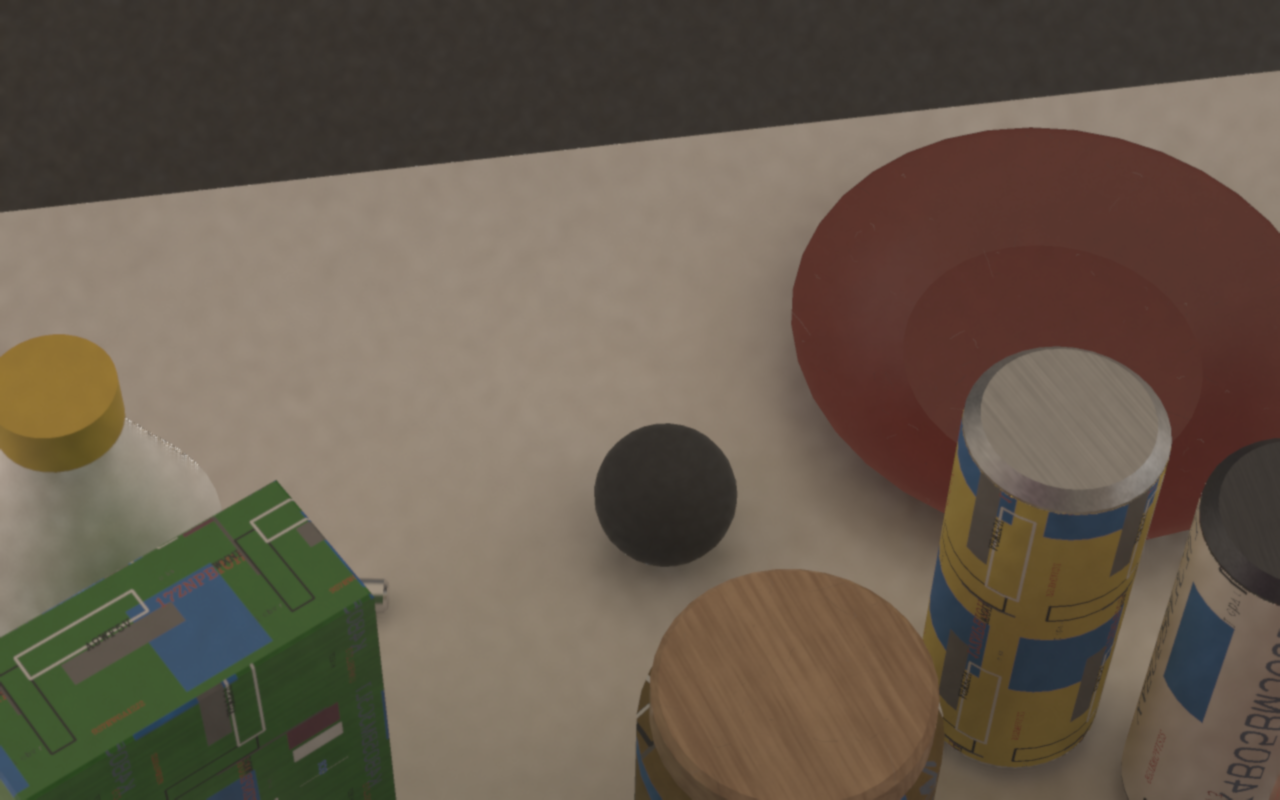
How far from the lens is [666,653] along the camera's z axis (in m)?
0.69

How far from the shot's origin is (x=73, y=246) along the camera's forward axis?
2.942 feet

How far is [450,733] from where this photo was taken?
0.79 metres

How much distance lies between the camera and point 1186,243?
89.0 cm

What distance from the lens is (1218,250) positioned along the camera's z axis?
2.903 feet

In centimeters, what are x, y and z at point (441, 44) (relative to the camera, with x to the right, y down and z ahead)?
(-10.0, -17.8, 136.7)

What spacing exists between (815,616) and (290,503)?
154 mm

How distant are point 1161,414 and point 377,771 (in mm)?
217

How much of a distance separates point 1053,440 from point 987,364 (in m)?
0.18

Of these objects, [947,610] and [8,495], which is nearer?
[8,495]

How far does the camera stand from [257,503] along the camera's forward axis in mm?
614

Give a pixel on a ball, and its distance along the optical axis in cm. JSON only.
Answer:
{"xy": [665, 495], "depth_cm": 79.1}

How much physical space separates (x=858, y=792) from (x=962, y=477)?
8.8cm

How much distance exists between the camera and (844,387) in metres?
0.84

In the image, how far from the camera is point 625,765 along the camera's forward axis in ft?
2.56

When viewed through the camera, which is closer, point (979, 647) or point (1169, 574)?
point (979, 647)

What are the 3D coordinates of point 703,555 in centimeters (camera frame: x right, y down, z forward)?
(1.9, 4.6, 80.8)
